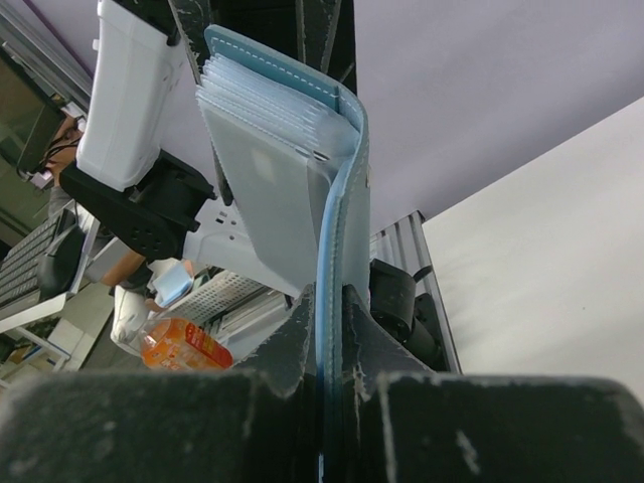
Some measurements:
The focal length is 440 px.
Could you estimate how much farther the spot at pixel (0,209) is from the camera than the spot at pixel (219,232)?
Answer:
4040 mm.
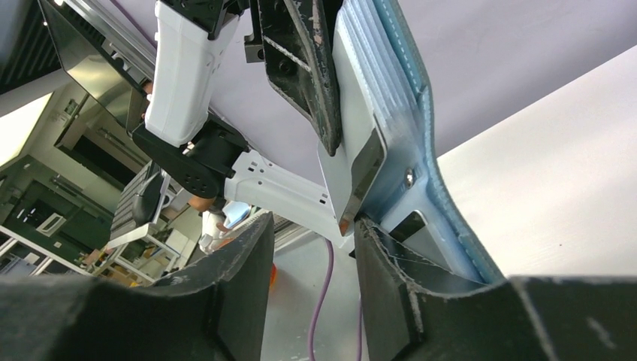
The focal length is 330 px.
Could you estimate how much farther the spot at pixel (113,150) is from the camera than the spot at pixel (213,188)?
Answer:
4326 mm.
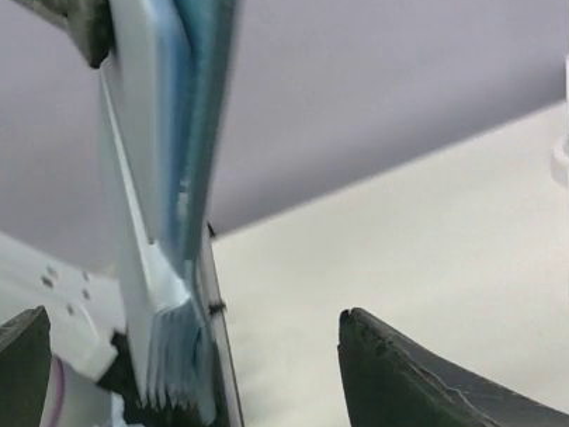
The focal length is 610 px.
Could you estimate how much farther the spot at pixel (540,103) is from the camera than the spot at pixel (478,357)?
Answer:
273 mm.
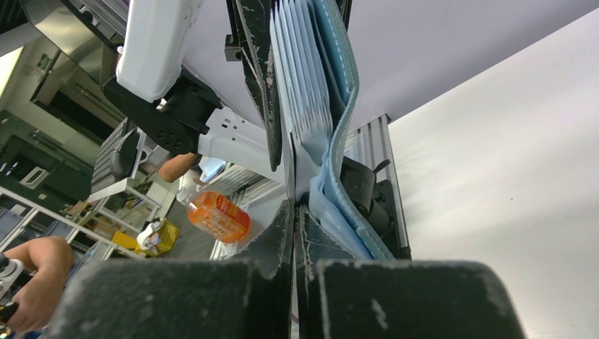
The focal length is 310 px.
Could you estimate how much farther the spot at pixel (48,97) is from the camera than the spot at pixel (260,212)?
Answer:
3579 mm.
